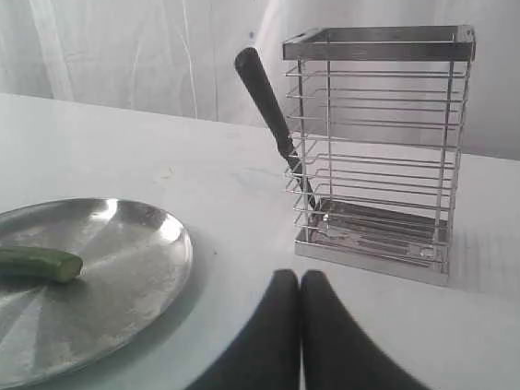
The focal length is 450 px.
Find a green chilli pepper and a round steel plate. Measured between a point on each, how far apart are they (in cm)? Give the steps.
Green chilli pepper: at (36, 264), depth ≈ 41.2 cm
Round steel plate: at (136, 277), depth ≈ 41.8 cm
Difference in the image plane ≈ 8.9 cm
Depth difference = 41.8 − 41.2 = 0.6 cm
Total distance = √(difference in the image plane² + depth difference²) = √(8.9² + 0.6²) = 8.9 cm
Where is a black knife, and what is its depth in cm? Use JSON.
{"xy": [270, 106], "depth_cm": 40.1}
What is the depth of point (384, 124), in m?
0.80
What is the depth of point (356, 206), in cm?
54.1
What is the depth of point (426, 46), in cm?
33.7
